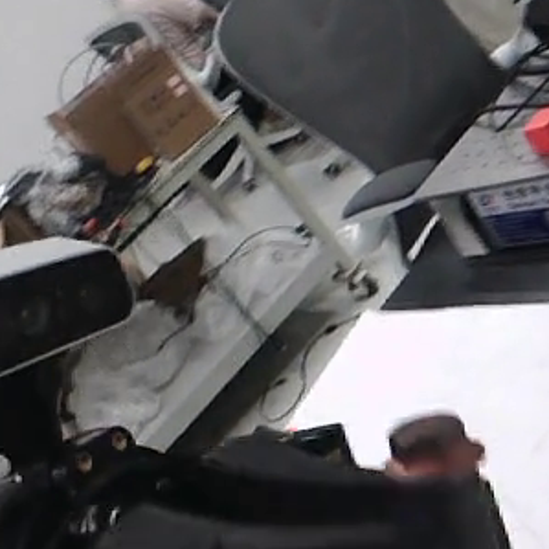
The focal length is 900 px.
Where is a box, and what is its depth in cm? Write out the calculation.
Position in the image: (138, 112)
Edges: (93, 153), (184, 78)
Size in pixels = √((184 − 93)² + (153 − 78)²) = 118 px
True size ≈ 30.8 cm
Distance from the camera = focal length × true size / size in pixels = 900 × 30.8 / 118 = 234.9 cm
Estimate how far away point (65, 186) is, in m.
2.34
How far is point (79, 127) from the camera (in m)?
2.33
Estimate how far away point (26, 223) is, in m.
2.30
